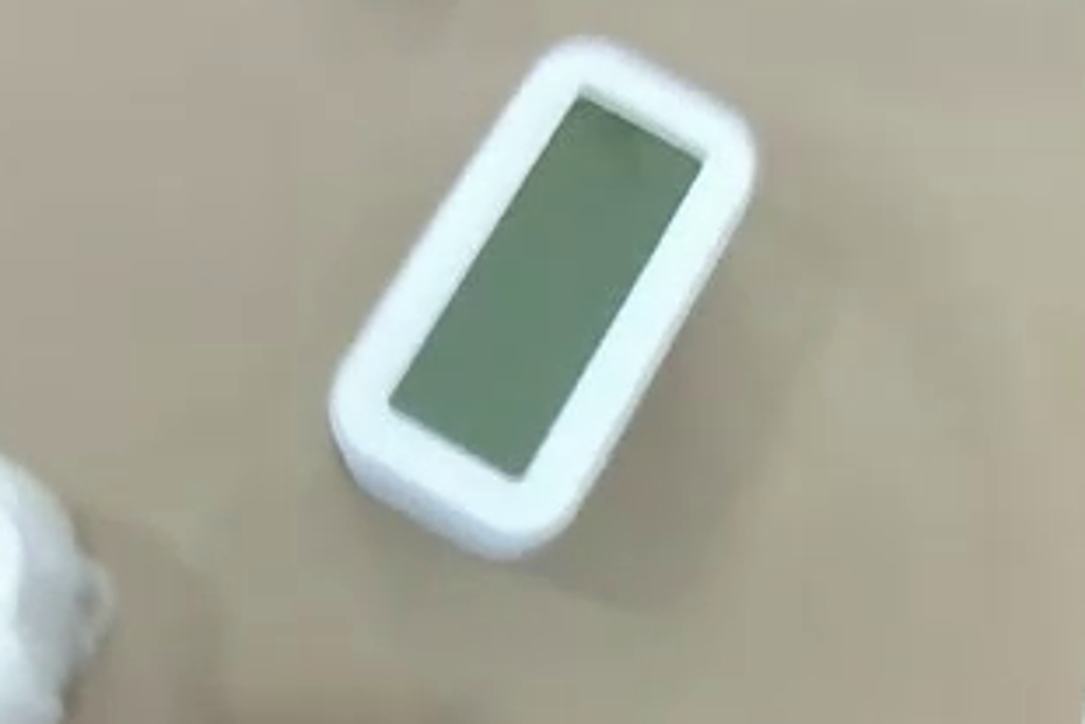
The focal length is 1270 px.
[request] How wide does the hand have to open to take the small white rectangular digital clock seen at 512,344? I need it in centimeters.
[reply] Approx. 7.1 centimeters.
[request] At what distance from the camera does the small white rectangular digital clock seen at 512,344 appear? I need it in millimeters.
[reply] Approx. 326 millimeters.
